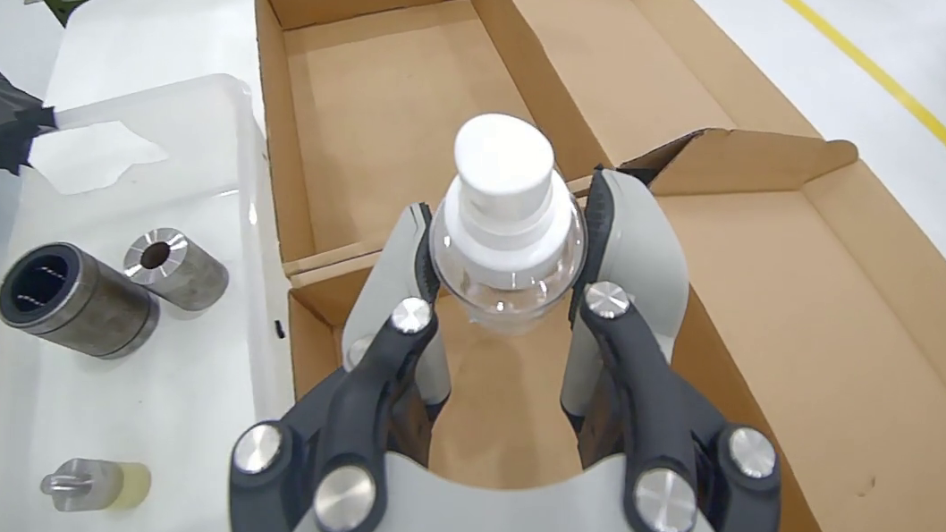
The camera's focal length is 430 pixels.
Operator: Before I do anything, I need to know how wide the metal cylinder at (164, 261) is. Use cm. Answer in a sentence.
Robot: I'd put it at 3.9 centimeters.
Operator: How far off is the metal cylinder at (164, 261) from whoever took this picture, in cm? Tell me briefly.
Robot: Roughly 26.3 centimeters from the viewpoint.
